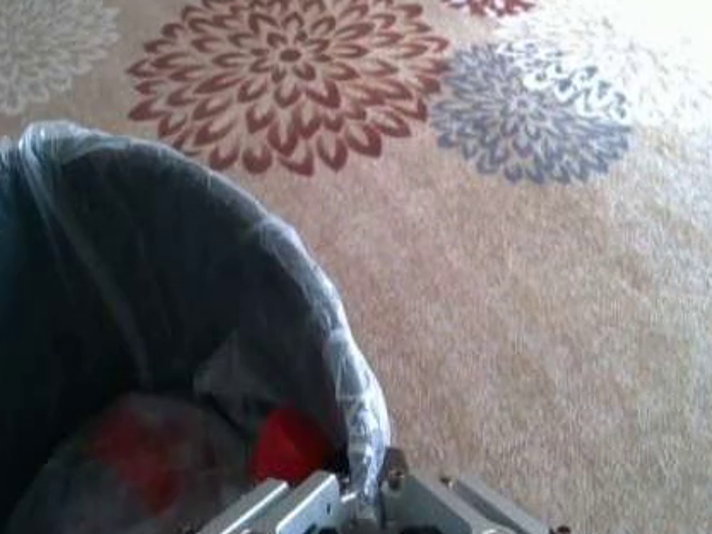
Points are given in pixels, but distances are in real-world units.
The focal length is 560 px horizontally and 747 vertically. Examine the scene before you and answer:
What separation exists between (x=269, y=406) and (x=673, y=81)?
97.3 cm

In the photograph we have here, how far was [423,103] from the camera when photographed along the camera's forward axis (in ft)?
3.006

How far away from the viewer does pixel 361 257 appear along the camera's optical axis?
0.702 metres

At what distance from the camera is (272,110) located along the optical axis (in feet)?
2.965

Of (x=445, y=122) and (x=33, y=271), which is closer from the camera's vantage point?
(x=33, y=271)

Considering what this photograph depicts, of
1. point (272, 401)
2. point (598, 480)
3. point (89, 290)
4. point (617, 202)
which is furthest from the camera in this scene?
point (617, 202)

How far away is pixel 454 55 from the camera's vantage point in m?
1.011

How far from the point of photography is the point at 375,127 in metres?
0.875

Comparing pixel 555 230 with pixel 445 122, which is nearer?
pixel 555 230

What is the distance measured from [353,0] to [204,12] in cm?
30.3

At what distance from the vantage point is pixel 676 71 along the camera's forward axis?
0.972 metres

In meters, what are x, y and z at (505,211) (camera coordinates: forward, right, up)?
(0.754, 0.198, 0.055)

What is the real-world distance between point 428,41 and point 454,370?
59.3 cm

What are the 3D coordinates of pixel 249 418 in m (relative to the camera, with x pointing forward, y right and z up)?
(0.218, -0.042, -0.045)

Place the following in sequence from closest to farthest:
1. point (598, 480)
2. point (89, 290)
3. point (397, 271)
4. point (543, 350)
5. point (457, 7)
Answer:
1. point (89, 290)
2. point (598, 480)
3. point (543, 350)
4. point (397, 271)
5. point (457, 7)

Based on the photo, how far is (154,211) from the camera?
20.7 cm

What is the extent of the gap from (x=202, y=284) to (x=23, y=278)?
74mm

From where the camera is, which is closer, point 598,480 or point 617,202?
point 598,480

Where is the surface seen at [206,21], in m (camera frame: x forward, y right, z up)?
(1.101, -0.297, 0.365)

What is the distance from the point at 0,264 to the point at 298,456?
0.429 feet

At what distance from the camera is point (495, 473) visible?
1.727 ft

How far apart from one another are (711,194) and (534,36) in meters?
0.396

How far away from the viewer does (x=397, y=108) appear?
0.907m
